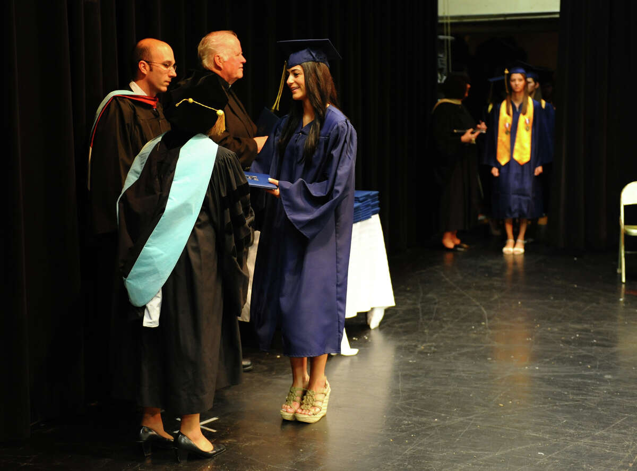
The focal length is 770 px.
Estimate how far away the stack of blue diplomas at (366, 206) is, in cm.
457.0
